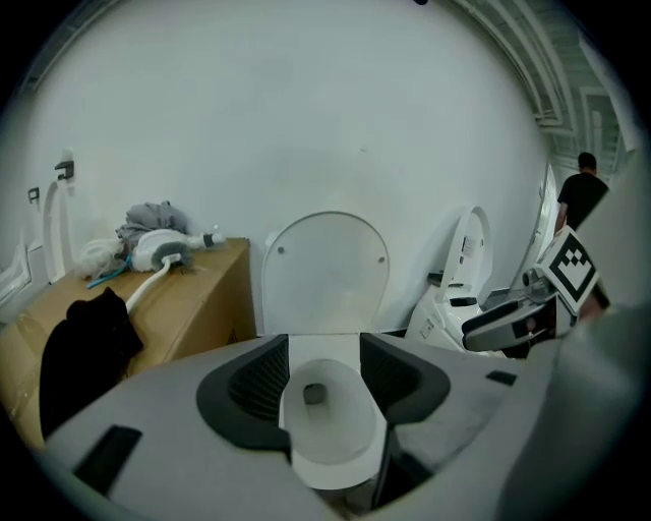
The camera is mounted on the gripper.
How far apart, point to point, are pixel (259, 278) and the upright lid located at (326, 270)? 366 mm.
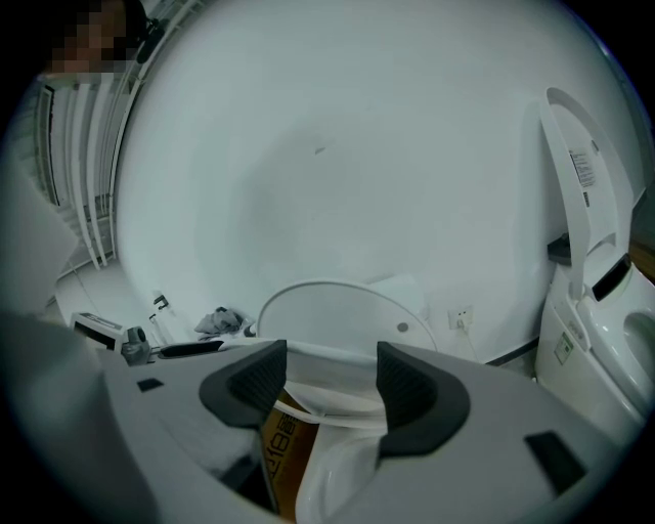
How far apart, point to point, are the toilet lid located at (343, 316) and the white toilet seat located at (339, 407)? 292 mm.
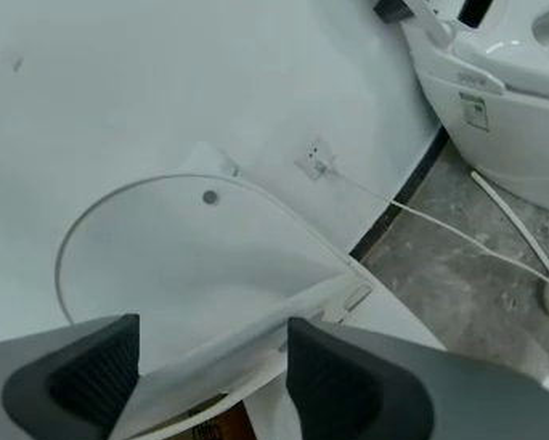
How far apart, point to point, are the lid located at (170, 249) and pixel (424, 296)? 738 mm.
